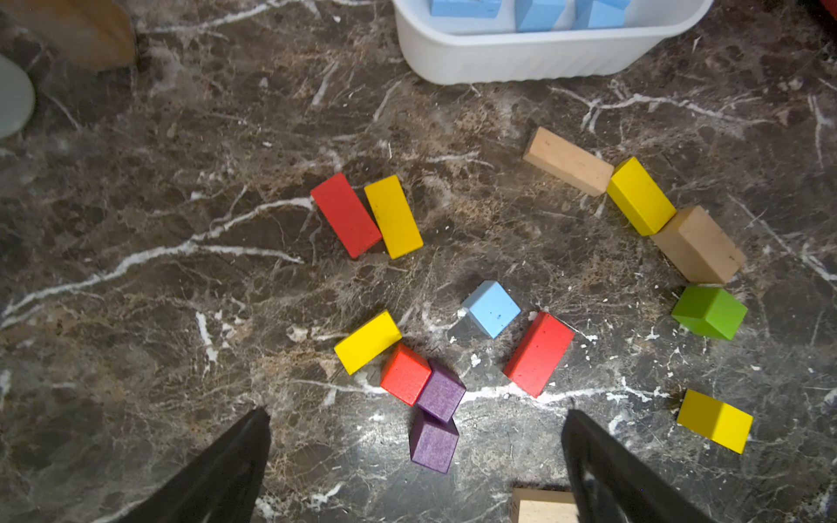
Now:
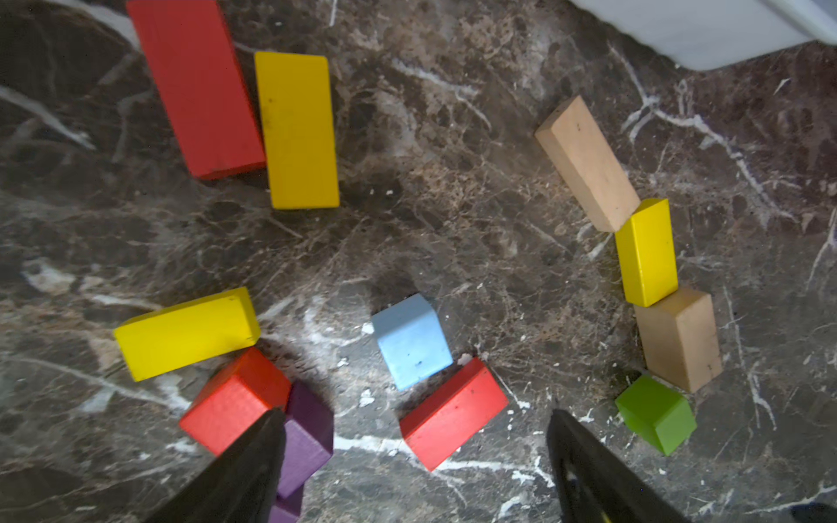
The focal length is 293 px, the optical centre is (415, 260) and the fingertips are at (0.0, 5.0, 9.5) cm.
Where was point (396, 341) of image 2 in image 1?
[481, 305]
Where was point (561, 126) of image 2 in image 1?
[535, 147]
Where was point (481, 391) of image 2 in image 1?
[550, 330]
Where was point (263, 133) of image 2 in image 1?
[377, 223]
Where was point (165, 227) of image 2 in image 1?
[341, 289]
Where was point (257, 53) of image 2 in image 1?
[364, 187]
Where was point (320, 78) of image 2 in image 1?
[396, 185]
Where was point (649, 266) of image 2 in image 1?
[644, 205]
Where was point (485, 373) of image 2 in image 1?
[550, 318]
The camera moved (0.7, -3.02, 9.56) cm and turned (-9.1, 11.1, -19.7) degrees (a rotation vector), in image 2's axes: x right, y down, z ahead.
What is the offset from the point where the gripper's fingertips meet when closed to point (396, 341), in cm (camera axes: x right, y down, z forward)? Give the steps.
Match in image 1: (481, 305)
Lens distortion: small
With the camera's turn undone = (481, 305) rotated by (9.1, -11.1, 19.7) degrees = (413, 268)
Shift in y = 268 - 341 = -73 px
Pixels from centre = 268 - 260 = 8 px
Depth = (focal length × move down - pixels from centre × move ahead) / shift = (293 × (-3.02) - 8 × 9.56) / (-73) = (-884.86 - 76.48) / (-73) = -961.34 / (-73) = 13.2 cm
Right of the camera ≈ -0.9 cm
Down from the camera ≈ 3.4 cm
From the fingertips = (right, down, depth) - fingertips = (-0.9, 3.4, 13.2) - (0.0, 5.0, 9.5) = (-0.9, -1.6, 3.7) cm
Between the fingers? no
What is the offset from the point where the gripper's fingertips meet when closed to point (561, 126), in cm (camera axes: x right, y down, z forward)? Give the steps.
Match in image 1: (535, 147)
Lens distortion: small, but non-square pixels can throw off triangulation
Depth ≈ 15.7 cm
Right of the camera ≈ 7.8 cm
Down from the camera ≈ -6.8 cm
From the fingertips = (right, down, depth) - fingertips = (7.8, -6.8, 15.7) - (0.0, 5.0, 9.5) = (7.8, -11.8, 6.2) cm
Between the fingers? no
